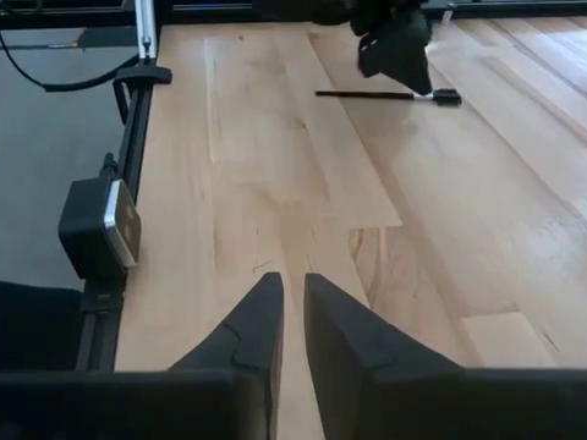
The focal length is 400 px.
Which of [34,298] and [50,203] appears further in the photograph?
[50,203]

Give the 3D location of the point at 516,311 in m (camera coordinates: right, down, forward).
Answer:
(0.137, 0.056, 0.256)

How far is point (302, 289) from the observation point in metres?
0.254

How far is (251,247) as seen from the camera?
27.4 centimetres

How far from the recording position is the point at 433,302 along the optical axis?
0.839ft

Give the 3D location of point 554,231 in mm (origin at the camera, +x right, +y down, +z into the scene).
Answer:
(192, 9, 310)

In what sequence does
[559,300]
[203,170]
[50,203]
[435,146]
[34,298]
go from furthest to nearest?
1. [50,203]
2. [34,298]
3. [435,146]
4. [203,170]
5. [559,300]

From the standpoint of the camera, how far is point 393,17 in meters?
0.338

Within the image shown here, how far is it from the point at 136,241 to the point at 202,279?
1.89 inches

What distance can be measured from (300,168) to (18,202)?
139.2 cm

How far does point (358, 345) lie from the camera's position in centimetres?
6.9

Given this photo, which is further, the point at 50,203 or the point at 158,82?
the point at 50,203

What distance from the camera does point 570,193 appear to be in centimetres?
34.3

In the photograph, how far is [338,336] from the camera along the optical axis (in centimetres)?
7.9

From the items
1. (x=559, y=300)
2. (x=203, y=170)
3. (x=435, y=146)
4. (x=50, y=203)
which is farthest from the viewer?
(x=50, y=203)

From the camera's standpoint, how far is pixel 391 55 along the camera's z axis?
329 mm

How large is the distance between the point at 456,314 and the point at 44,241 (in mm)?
1320

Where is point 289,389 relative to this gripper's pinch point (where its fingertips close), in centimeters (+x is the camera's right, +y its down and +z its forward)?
(-0.3, 7.0, 9.9)

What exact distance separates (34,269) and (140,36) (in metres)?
0.973

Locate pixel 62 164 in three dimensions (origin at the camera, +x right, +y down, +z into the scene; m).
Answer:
(-0.909, -0.220, 1.484)

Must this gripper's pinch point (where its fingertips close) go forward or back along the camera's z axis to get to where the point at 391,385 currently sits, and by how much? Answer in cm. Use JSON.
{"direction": "back", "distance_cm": 5.2}

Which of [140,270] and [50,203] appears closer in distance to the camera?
[140,270]

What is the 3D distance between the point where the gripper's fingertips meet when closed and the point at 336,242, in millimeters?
176

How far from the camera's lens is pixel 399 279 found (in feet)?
0.872

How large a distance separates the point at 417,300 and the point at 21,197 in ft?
5.006

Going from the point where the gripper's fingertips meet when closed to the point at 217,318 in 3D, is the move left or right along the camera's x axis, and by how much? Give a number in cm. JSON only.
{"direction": "left", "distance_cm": 4.7}

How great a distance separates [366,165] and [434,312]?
5.68 inches
